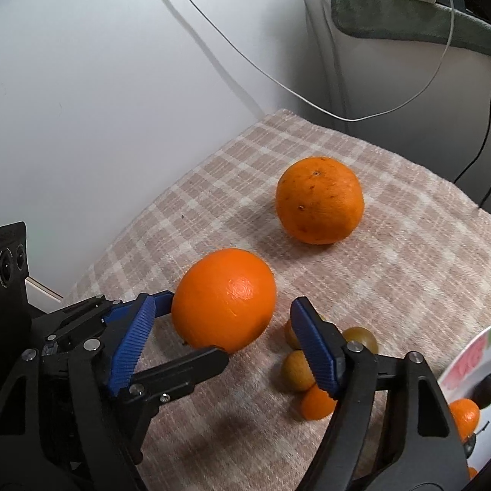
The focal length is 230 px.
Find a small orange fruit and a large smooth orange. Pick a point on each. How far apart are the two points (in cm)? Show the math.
Small orange fruit: at (316, 402), depth ≈ 10.0 cm
Large smooth orange: at (224, 298), depth ≈ 12.6 cm
Difference in the image plane ≈ 8.0 cm
Depth difference = 12.6 − 10.0 = 2.6 cm
Distance = √(difference in the image plane² + depth difference²) = √(8.0² + 2.6²) = 8.4 cm
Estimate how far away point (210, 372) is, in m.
0.104
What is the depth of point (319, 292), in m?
0.158
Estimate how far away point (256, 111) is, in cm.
31.7
